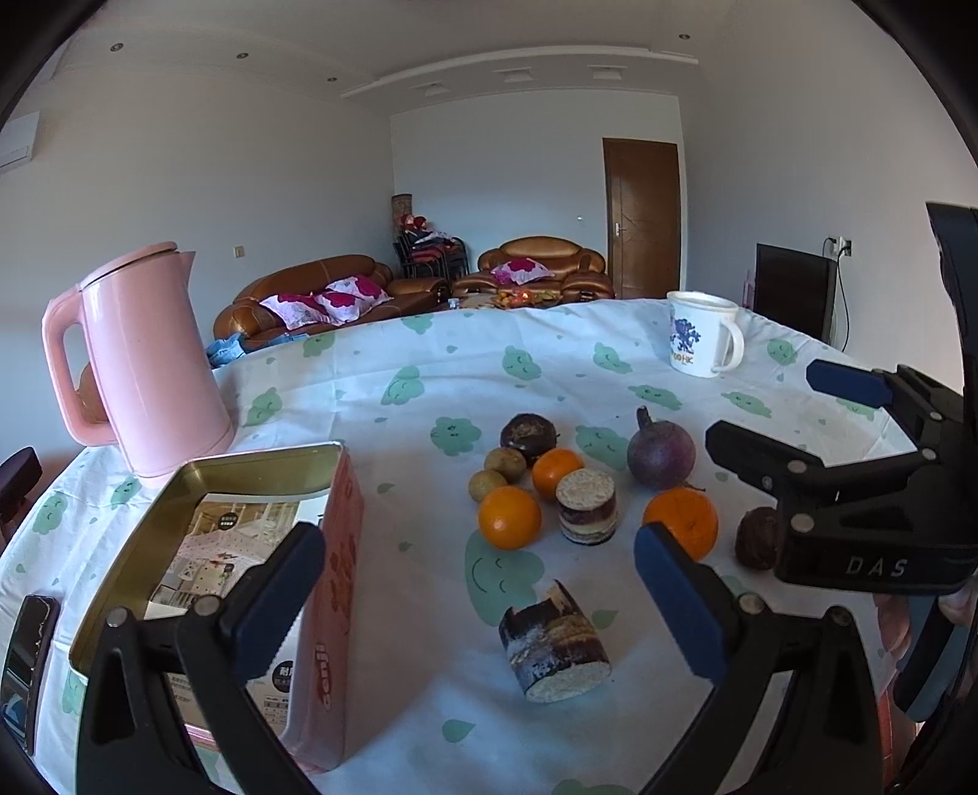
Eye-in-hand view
The breadth of the orange at (511, 520) is about 4 cm.
Looking at the white mug and the pink kettle, the one further back is the white mug.
Between the metal tray and the orange at (511, 520), the greater distance from the camera belongs to the metal tray.
